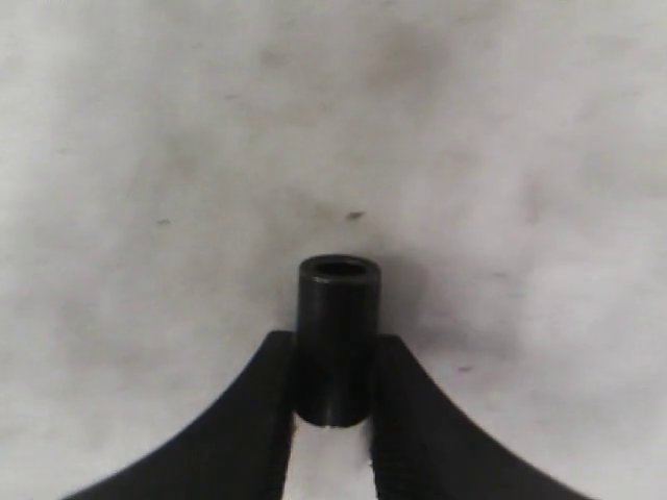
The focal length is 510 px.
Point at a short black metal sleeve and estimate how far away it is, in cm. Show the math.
Pixel: (341, 302)
Edges: (330, 427), (341, 255)
Size in pixels = √((341 - 330)² + (427 - 255)²) = 172 px
Real size ≈ 3.6 cm
Depth = focal length · real size / size in pixels = 510 · 3.6 / 172 = 10.7 cm
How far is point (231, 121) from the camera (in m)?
0.121
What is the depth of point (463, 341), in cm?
13.0
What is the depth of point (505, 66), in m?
0.120
